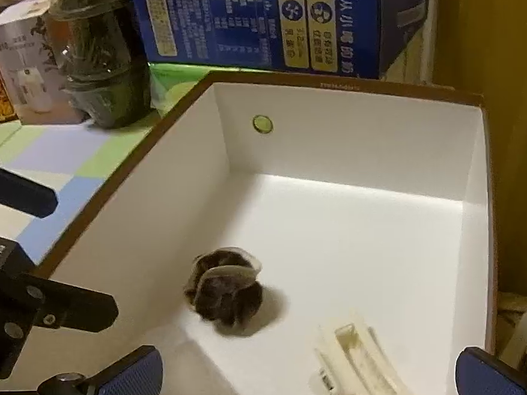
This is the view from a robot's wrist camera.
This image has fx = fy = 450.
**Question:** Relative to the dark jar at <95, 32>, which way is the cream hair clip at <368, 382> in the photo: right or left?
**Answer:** right

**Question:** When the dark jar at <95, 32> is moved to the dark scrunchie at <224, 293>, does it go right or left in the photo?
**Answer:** right

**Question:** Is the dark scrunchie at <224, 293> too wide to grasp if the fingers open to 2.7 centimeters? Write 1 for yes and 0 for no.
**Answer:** 1

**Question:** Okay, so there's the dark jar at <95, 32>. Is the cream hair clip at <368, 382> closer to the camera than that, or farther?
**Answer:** closer

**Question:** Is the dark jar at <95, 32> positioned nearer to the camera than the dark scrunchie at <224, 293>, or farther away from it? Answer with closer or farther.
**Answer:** farther

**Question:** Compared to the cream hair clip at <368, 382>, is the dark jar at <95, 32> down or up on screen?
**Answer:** up

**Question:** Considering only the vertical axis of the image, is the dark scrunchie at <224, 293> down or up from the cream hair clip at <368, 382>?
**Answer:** up

